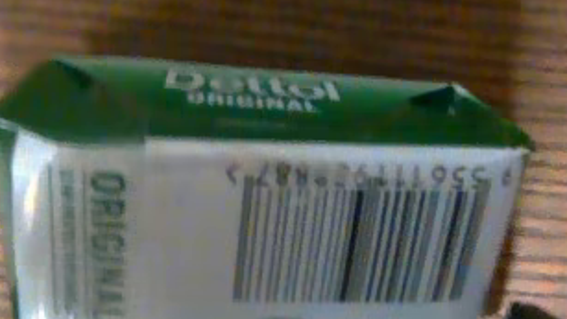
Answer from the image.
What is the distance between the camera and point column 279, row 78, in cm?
7.3 centimeters.
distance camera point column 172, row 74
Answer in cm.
6.8 centimeters.
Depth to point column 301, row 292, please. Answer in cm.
6.3 centimeters.
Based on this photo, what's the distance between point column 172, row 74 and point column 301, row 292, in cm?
2.8 centimeters.
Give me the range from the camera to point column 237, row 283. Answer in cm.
6.2 centimeters.
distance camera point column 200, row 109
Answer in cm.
6.0 centimeters.
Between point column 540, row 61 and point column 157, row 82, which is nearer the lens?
Point column 157, row 82.
